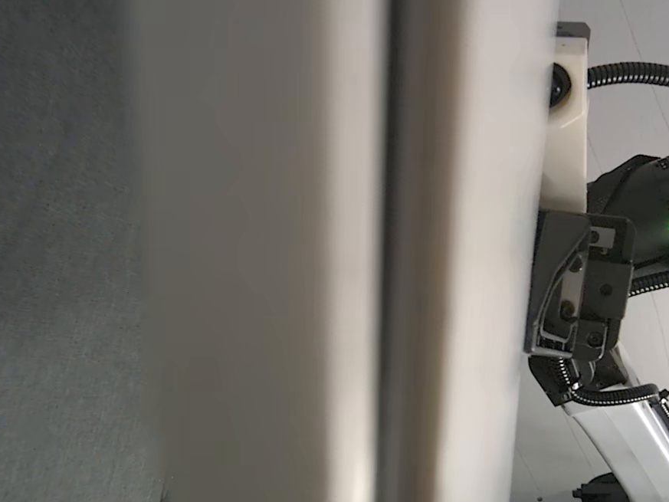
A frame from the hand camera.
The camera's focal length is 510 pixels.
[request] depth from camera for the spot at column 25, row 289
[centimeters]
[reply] ~31.1 cm
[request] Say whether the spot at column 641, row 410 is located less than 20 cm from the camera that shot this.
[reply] nope
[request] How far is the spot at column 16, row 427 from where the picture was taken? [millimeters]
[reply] ~304 mm
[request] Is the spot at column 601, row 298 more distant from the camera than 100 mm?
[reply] yep
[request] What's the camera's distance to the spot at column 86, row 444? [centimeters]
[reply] ~34.2 cm
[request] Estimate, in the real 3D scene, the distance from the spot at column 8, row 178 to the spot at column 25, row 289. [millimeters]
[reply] ~54 mm
